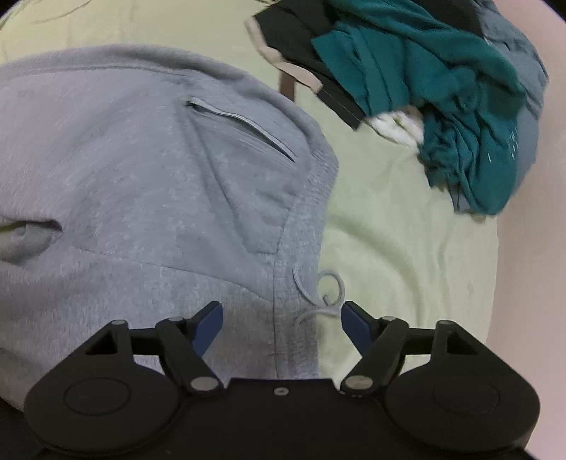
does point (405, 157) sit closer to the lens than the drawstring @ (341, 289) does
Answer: No
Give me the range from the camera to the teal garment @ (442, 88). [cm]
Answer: 32.6
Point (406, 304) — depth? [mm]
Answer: 387
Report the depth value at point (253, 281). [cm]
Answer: 28.1
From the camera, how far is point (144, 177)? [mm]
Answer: 245
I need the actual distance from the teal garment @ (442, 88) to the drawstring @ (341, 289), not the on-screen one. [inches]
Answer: 14.6
